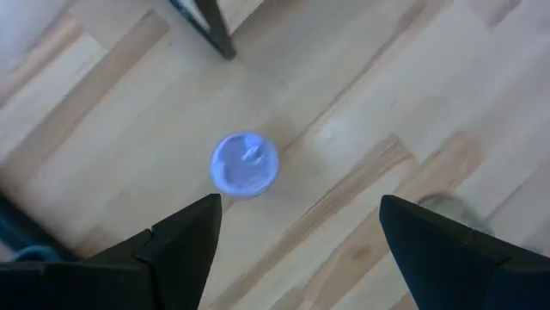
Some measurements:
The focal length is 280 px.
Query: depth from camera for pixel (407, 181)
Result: about 26.1cm
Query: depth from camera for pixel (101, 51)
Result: about 23.2cm
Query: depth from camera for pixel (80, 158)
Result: about 24.1cm
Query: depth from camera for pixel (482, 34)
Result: about 25.0cm
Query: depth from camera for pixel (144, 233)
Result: about 7.1cm
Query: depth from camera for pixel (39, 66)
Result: about 23.0cm
